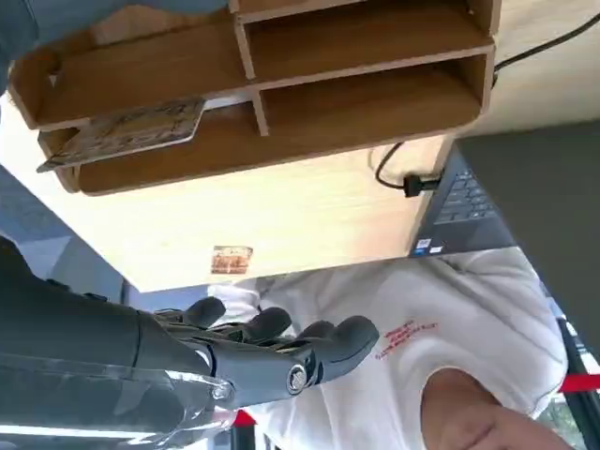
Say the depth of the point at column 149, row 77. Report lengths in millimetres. 180 mm.
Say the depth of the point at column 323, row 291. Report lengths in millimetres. 824 mm.
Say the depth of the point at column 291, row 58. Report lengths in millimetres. 176 mm.
